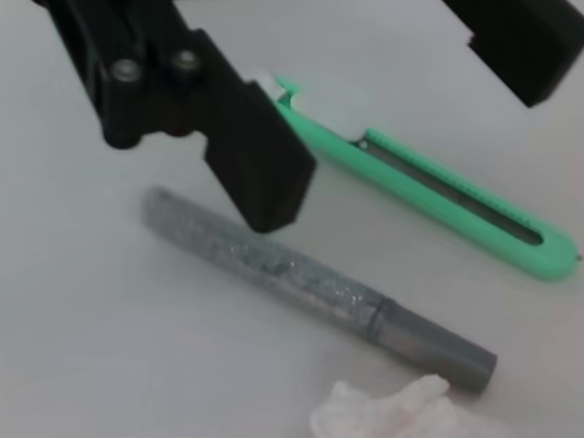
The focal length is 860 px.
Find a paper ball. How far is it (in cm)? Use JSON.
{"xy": [399, 434], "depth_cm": 22.9}
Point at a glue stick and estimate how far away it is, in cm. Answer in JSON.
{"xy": [313, 284], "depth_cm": 24.9}
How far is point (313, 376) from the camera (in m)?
0.24
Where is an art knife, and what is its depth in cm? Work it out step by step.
Pixel: (428, 192)
Endpoints: (408, 204), (432, 161)
Size in pixels = √((432 - 408)² + (204 - 161)²) = 49 px
Physical size ≈ 1.6 cm
Distance from the camera = focal length · physical size / size in pixels = 860 · 1.6 / 49 = 28.1 cm
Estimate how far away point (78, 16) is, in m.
0.15
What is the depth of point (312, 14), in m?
0.35
